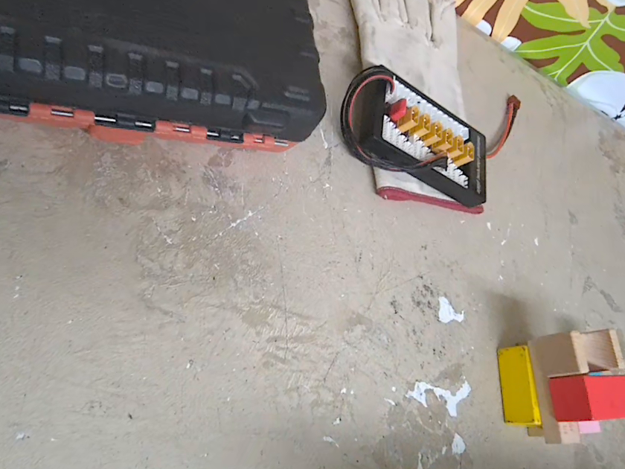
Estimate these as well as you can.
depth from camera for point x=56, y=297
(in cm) 26.3
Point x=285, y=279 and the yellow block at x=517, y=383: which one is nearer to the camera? point x=285, y=279
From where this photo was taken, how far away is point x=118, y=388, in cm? 26.7
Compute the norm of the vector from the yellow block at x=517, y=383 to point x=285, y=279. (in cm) 22.0
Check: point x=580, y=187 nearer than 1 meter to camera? Yes.
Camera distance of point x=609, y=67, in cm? 68.8
